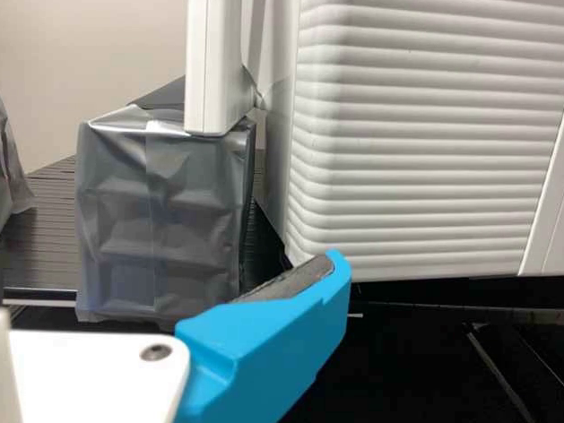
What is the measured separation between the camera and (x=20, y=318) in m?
0.261

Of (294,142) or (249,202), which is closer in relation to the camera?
(294,142)

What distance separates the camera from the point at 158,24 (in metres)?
0.741

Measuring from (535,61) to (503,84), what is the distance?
1.7cm

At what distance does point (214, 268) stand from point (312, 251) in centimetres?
6.0

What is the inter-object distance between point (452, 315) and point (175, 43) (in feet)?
2.290

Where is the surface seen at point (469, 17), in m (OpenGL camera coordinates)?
(0.079, 0.082, -0.168)

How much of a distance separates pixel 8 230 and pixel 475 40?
0.374 meters

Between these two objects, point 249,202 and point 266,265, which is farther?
point 266,265

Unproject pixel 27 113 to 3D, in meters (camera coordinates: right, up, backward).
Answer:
(-0.523, 0.202, -0.814)

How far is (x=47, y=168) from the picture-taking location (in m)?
0.531

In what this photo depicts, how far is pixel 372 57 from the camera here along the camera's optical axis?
0.554 feet

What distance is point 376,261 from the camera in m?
0.201

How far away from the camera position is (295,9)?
196mm

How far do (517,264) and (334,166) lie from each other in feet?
0.399

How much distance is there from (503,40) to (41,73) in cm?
86.0

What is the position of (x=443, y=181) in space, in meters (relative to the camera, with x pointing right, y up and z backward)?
(0.078, 0.015, -0.191)

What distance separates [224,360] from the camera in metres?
0.065

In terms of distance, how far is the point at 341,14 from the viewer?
163mm

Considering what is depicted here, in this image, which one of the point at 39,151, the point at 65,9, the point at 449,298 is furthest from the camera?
the point at 39,151

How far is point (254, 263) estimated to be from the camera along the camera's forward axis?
0.950ft

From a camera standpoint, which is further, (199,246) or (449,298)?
(449,298)

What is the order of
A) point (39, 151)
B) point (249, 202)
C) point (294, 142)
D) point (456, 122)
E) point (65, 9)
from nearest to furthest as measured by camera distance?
point (456, 122) → point (294, 142) → point (249, 202) → point (65, 9) → point (39, 151)
